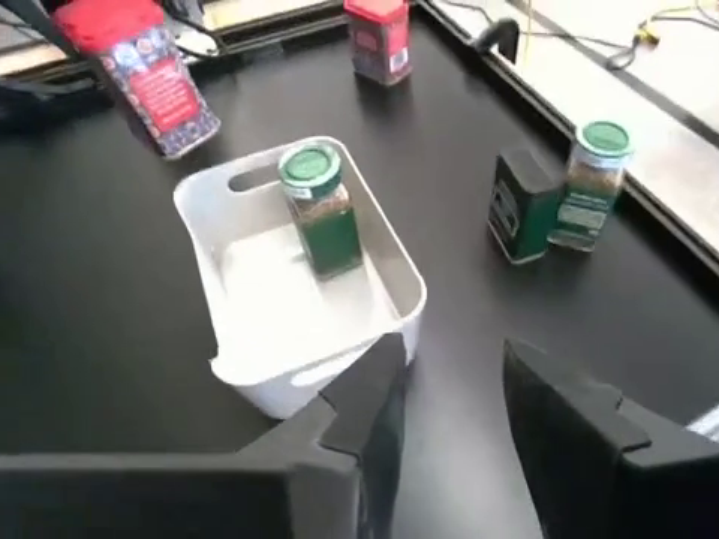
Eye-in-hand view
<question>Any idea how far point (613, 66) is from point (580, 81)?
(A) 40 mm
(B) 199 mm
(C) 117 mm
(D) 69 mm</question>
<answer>B</answer>
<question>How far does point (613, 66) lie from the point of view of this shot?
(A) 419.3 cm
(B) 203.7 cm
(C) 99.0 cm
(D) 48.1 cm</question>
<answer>B</answer>
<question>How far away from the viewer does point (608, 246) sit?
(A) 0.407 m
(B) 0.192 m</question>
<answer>A</answer>
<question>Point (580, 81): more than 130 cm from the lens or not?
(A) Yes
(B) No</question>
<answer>A</answer>
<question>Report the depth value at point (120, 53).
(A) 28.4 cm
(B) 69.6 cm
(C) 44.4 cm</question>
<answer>A</answer>
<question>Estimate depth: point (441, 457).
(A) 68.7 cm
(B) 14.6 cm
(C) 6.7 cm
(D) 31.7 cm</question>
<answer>D</answer>
